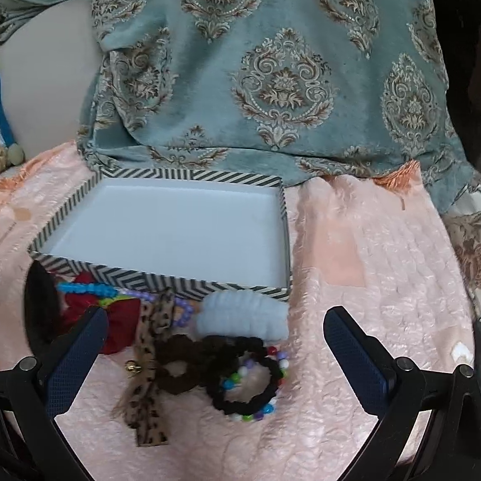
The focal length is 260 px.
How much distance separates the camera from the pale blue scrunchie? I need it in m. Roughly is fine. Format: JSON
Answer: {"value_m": 0.21}
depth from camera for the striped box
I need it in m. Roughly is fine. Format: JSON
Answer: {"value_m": 0.26}
